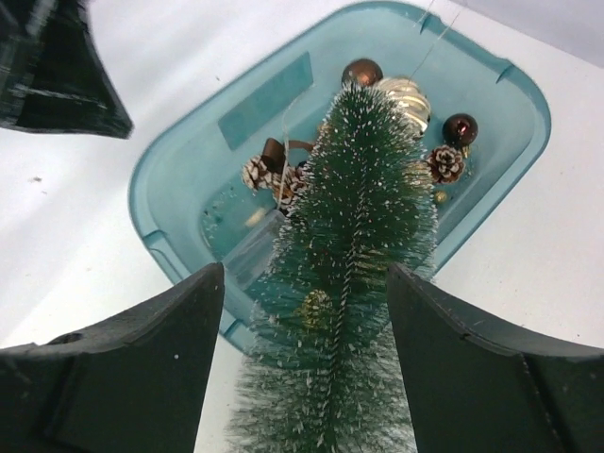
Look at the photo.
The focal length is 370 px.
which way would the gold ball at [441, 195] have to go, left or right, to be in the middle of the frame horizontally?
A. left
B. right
A. left

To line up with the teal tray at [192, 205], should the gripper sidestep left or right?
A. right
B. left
B. left

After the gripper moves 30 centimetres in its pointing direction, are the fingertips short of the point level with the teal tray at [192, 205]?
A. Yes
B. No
B. No

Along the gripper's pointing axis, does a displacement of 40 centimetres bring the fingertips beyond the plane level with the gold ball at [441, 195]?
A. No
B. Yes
B. Yes

